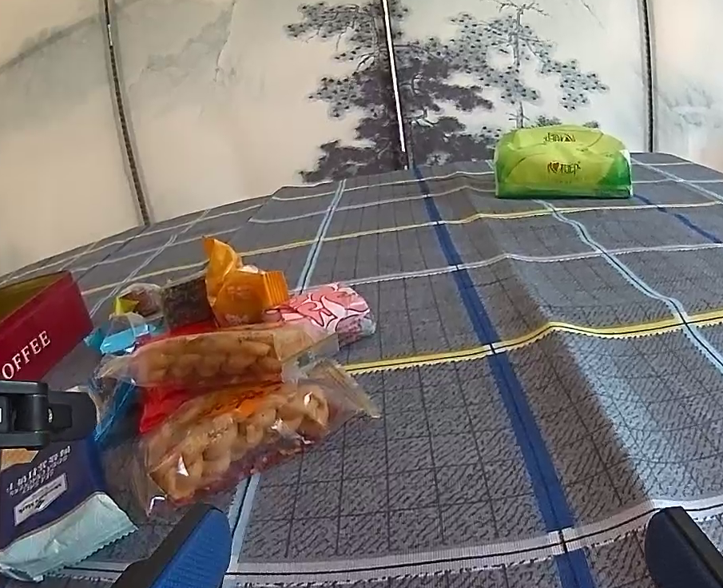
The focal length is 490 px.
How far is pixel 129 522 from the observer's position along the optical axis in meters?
0.153

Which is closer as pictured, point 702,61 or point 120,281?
point 120,281

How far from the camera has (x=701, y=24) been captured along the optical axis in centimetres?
71.2

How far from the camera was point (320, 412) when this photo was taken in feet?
0.610

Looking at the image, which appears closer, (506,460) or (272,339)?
(506,460)

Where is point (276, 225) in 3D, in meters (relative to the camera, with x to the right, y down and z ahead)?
(-0.092, -0.075, 0.524)

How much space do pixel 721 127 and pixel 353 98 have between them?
75.6 cm

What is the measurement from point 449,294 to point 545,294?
0.057 meters

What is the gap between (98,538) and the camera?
14.5 cm

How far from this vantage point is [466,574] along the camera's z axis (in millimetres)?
119

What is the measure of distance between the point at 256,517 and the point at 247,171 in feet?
2.546

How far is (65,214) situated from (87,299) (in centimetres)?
58.8

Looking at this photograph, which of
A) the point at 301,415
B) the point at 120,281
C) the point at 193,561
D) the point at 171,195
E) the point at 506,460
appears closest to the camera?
the point at 193,561

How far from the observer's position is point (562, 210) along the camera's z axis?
410mm

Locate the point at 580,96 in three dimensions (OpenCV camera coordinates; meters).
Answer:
(0.385, -0.381, 0.795)

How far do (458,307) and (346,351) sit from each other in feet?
0.224

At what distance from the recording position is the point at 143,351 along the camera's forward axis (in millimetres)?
209

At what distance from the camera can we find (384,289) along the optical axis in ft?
1.019

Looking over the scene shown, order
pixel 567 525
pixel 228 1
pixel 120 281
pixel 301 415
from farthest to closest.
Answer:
pixel 228 1 > pixel 120 281 > pixel 301 415 > pixel 567 525

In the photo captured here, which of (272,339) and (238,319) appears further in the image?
(238,319)

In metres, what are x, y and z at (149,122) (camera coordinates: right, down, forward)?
(-0.397, -0.324, 0.815)

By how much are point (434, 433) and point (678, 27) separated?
0.998 meters

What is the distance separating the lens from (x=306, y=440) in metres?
0.183
